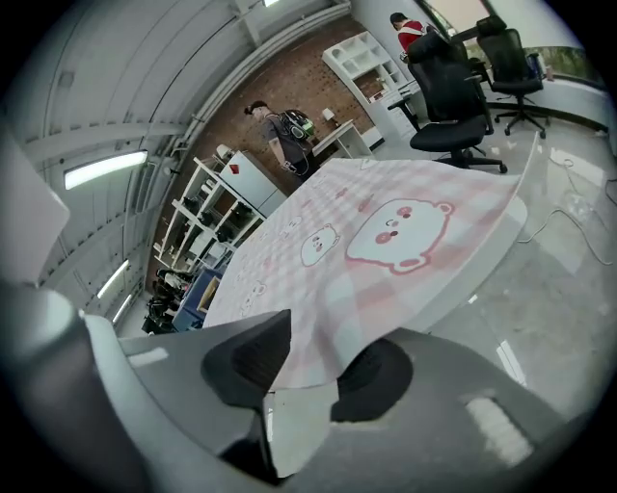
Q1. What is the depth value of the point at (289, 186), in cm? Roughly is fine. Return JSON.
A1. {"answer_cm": 281}

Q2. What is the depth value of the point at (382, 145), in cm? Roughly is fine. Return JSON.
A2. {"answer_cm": 241}

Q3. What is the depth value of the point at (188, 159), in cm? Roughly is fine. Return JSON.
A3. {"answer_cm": 227}

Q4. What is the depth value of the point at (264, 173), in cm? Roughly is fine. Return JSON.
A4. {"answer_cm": 220}

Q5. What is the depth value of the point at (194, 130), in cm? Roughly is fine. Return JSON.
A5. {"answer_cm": 169}

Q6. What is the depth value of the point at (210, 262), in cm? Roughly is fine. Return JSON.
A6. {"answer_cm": 280}

